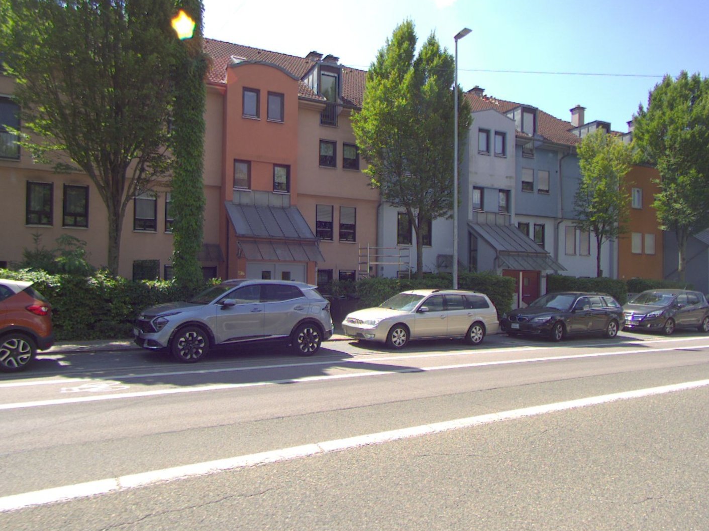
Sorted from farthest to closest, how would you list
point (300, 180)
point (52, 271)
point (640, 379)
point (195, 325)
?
point (300, 180) → point (52, 271) → point (195, 325) → point (640, 379)

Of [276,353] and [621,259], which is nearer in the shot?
[276,353]

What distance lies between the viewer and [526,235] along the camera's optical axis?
80.2 feet

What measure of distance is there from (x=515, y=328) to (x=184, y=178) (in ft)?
36.0

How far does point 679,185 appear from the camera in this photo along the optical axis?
27495mm

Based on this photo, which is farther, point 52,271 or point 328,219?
point 328,219

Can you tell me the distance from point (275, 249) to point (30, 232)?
8418mm

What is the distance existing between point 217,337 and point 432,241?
1605cm

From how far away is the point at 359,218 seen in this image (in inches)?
881

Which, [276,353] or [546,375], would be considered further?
[276,353]

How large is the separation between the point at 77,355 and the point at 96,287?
309 cm

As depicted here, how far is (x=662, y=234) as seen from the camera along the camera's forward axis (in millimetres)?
33762

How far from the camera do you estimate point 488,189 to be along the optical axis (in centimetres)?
2486

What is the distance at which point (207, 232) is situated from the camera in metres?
19.0

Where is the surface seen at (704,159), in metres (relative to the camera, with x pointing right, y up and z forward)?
(17.49, 5.12, 26.77)

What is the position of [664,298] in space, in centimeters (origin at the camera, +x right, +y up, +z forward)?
(1154, -120, 1968)

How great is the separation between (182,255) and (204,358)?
4426mm

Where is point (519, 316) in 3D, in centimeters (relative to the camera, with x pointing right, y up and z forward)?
(515, -155, 1608)

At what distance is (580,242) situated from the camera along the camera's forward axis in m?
29.4

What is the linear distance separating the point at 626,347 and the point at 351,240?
39.4ft

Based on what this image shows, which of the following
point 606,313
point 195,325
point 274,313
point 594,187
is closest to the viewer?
point 195,325

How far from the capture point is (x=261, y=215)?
18295 mm

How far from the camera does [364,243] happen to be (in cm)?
1891
